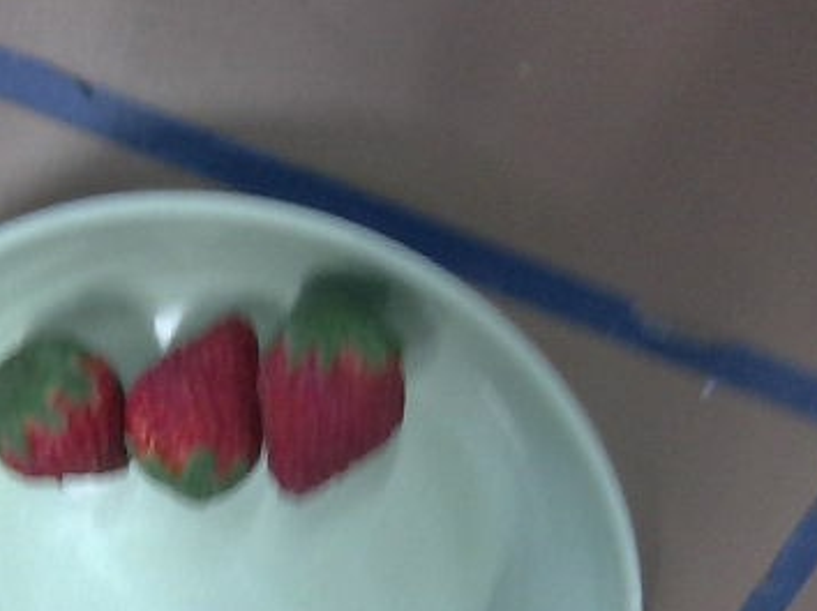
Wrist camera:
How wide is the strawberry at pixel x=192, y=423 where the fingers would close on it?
Probably around 3 centimetres.

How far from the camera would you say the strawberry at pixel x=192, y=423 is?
Roughly 22 centimetres from the viewpoint.

